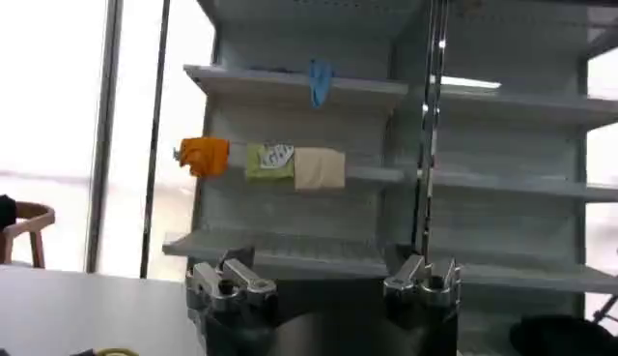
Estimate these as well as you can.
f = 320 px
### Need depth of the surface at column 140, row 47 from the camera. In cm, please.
184.2 centimeters

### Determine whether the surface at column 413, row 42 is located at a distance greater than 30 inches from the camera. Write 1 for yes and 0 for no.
1

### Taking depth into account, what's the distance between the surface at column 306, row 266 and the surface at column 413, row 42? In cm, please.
96.4 centimeters

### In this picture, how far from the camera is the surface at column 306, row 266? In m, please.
1.198 meters

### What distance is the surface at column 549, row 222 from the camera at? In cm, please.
154.5 centimeters

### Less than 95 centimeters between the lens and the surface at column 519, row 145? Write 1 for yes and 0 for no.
0

